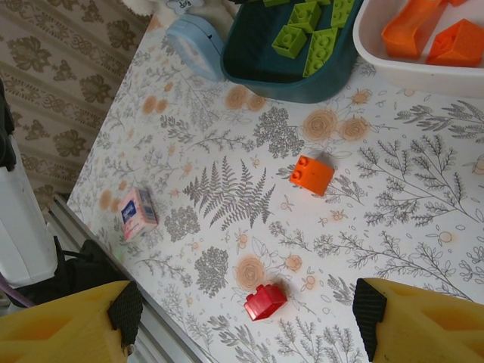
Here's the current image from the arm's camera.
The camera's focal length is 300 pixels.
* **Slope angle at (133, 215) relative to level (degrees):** 0
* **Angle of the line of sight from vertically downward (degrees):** 38
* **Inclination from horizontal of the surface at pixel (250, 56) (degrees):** 79
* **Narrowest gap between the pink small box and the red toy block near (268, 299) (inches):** 8.2
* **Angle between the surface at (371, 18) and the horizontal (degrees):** 79
